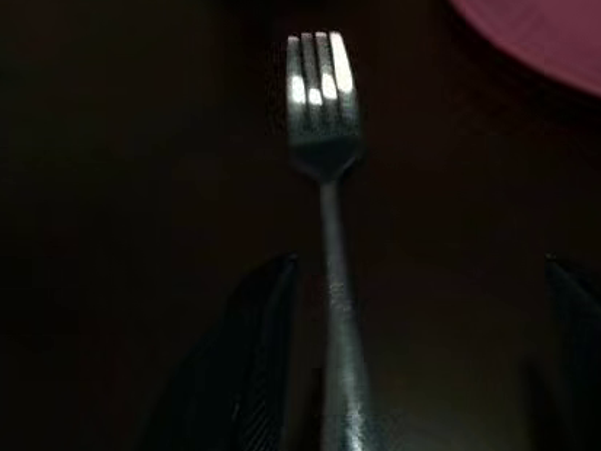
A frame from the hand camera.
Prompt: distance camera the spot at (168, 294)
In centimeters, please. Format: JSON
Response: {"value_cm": 16.4}

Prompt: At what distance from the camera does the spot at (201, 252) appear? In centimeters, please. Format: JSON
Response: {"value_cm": 17.0}

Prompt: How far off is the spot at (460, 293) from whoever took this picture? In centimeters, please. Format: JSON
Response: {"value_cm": 14.4}

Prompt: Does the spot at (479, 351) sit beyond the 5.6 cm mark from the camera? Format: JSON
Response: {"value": true}

